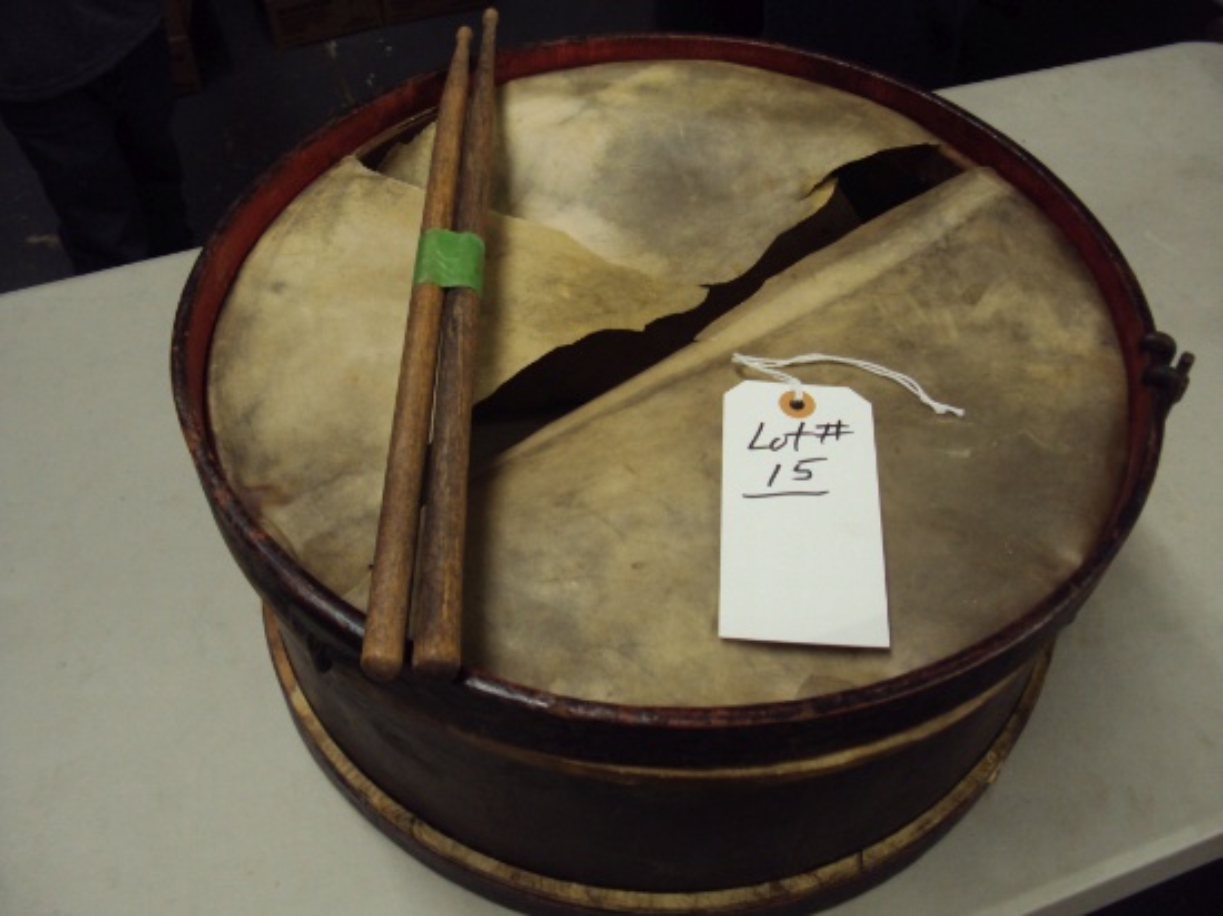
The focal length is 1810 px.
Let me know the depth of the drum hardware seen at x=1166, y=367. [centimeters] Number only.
72.4

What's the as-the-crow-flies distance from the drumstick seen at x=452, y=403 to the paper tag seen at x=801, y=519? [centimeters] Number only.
14.2

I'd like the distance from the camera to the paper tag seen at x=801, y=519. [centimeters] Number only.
70.0

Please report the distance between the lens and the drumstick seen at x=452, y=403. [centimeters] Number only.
67.9

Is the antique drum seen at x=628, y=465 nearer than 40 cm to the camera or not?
no

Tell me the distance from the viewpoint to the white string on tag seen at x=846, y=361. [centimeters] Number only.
74.9

